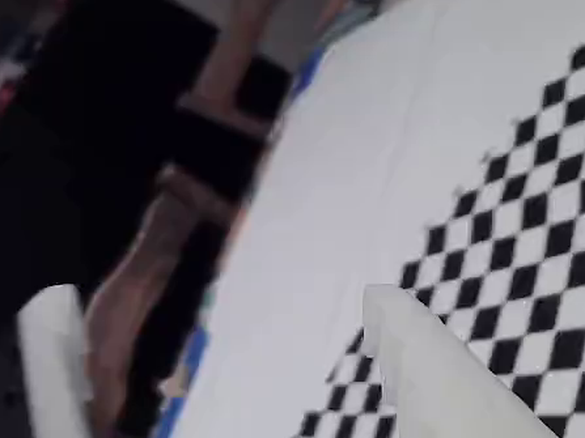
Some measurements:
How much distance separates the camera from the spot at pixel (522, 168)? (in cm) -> 36.5
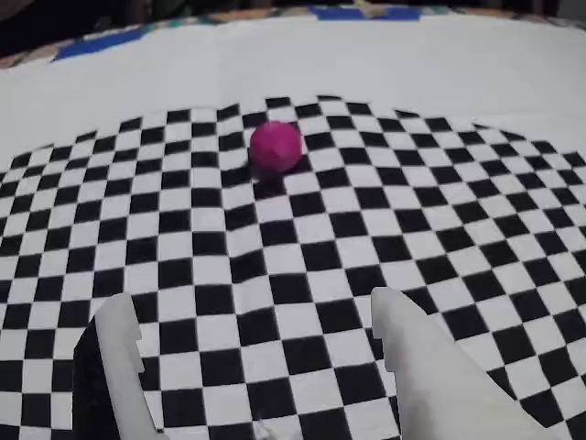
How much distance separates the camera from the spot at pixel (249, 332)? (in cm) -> 23.1
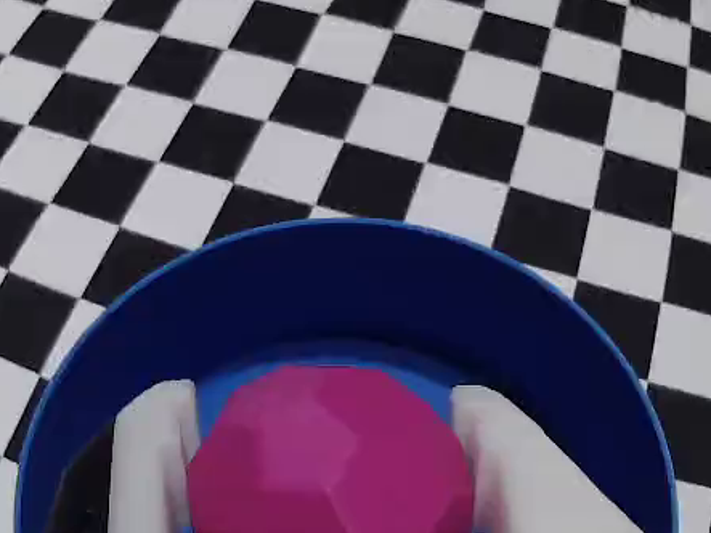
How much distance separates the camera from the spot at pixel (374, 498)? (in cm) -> 9.1
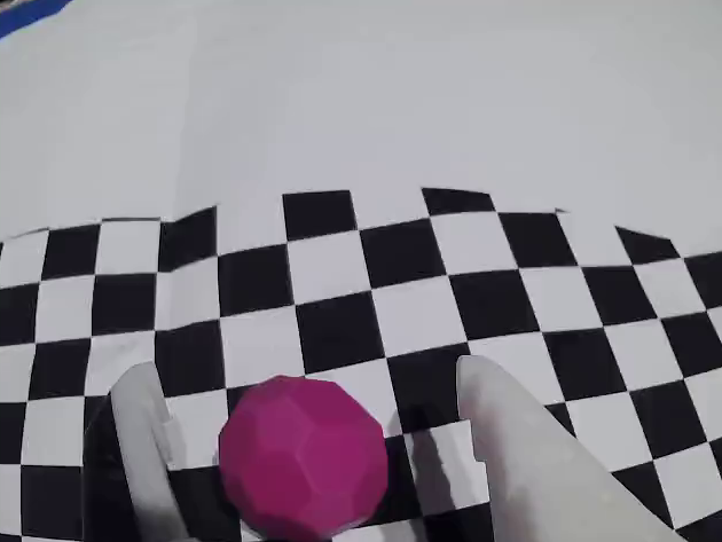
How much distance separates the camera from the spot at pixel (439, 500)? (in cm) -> 12.7
